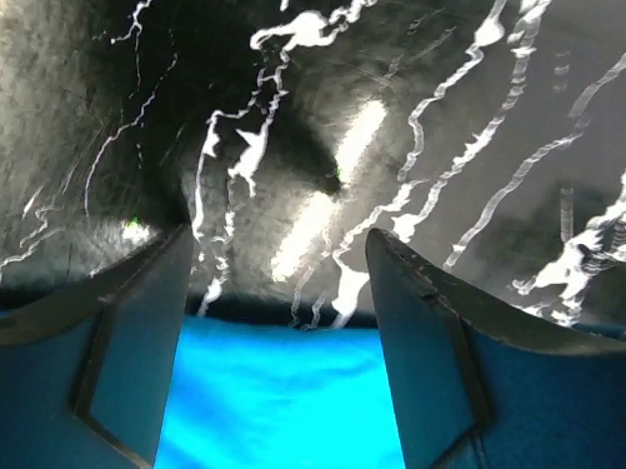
Prompt: So how far away from us is the blue cloth @ (263,397) in this picture, in millimetres? Use a full sentence.
Response: The blue cloth @ (263,397) has a depth from the camera of 192 millimeters.

Prompt: Side offset from my fingertips to the blue cloth @ (263,397), in millimetres? Use a full sentence.
Response: I need to move sideways to line up with the blue cloth @ (263,397), and the move is 7 millimeters to the left.

